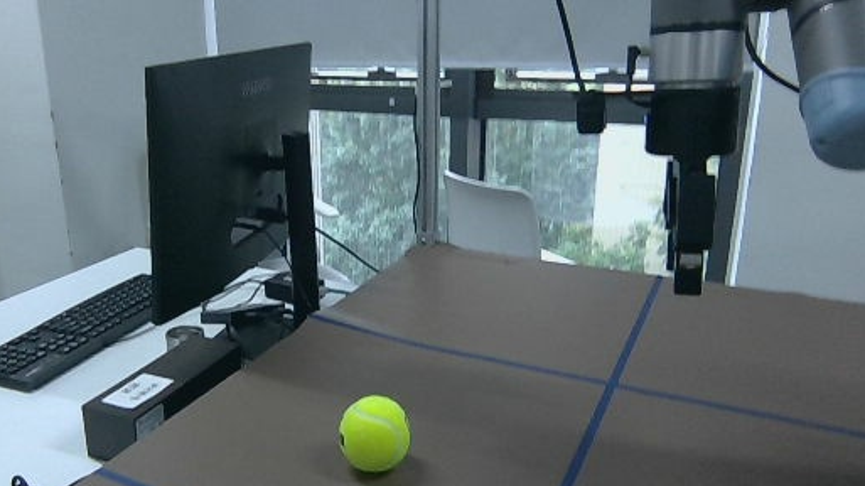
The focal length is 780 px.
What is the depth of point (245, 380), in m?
0.892
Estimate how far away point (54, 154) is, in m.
2.144
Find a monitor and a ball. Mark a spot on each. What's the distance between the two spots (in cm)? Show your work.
Monitor: pixel (226, 113), depth ≈ 104.2 cm
Ball: pixel (373, 429), depth ≈ 69.9 cm
Offset in the image plane ≈ 38.9 cm
Depth offset = 104.2 − 69.9 = 34.3 cm
Straight-line distance = √(offset in the image plane² + depth offset²) = √(38.9² + 34.3²) = 51.9 cm
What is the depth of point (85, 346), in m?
1.191
